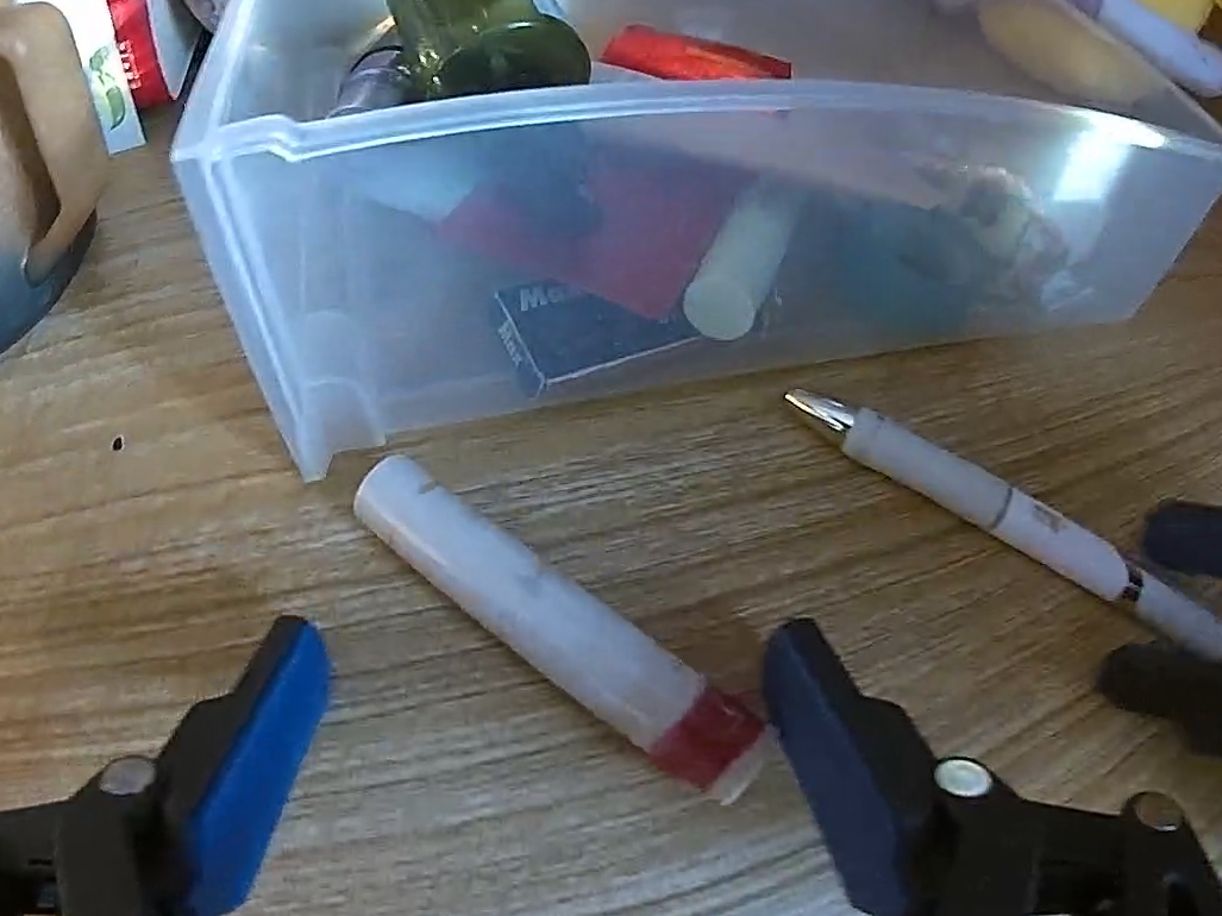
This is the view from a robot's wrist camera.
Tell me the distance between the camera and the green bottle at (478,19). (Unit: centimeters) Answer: 14.4 centimetres
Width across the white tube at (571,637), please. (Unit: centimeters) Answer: 1.5 centimetres
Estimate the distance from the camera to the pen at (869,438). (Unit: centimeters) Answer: 14.5 centimetres
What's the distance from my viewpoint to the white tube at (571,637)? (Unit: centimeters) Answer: 11.6 centimetres
